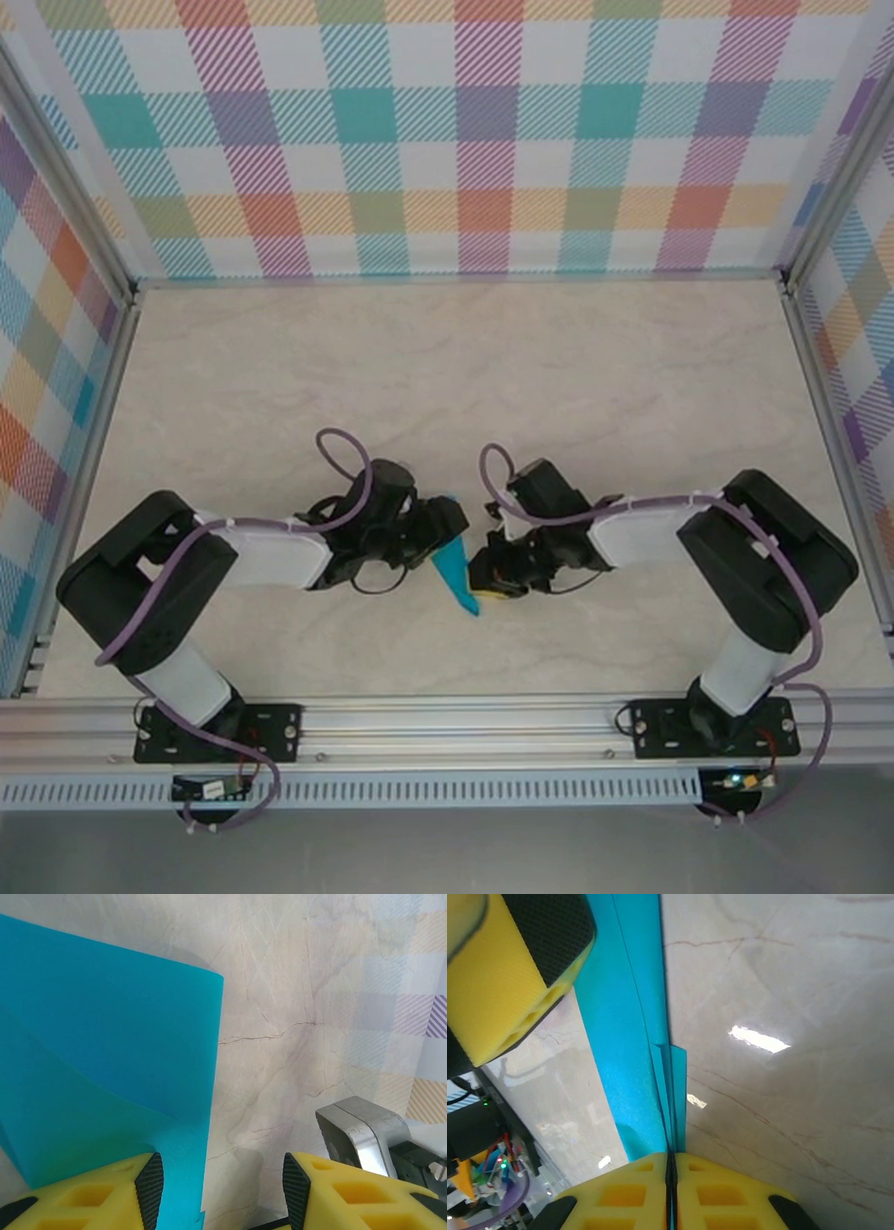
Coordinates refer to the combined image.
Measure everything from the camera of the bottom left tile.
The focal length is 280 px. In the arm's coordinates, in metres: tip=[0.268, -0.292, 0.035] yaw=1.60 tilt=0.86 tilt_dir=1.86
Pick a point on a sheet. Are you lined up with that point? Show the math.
Sheet: at (105, 1055)
Going straight down, the gripper lands at: (186, 1148)
Error right in the image ≈ -0.027 m
Error up in the image ≈ 0.041 m
Image right, in the arm's axes = (cos(yaw), sin(yaw)) = (cos(1.60), sin(1.60)) = (-0.029, 1.000)
Image up, in the arm's axes = (-sin(yaw), cos(yaw)) = (-1.000, -0.029)
Move = error right × image right + error up × image up = -0.027 × (-0.029, 1.000) + 0.041 × (-1.000, -0.029) = (-0.040, -0.028) m
Goal = tip + move = (0.268, -0.292) + (-0.040, -0.028) = (0.228, -0.320) m
Distance to move = √((-0.040)² + (-0.028)²) = 0.049 m
Lined up (within 0.02 m)? 0.049 ≥ 0.02, so no
